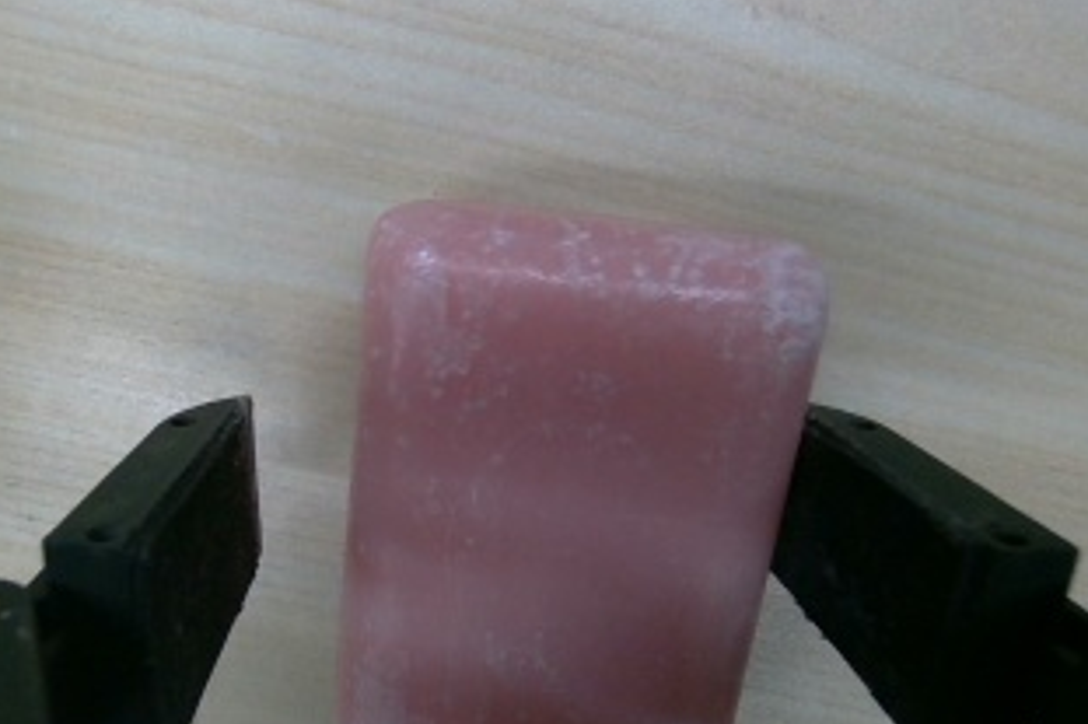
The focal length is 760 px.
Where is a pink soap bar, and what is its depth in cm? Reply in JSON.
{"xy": [596, 344], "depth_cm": 7.0}
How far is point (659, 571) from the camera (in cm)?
8.5
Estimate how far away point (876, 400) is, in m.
0.111
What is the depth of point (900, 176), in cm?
10.4
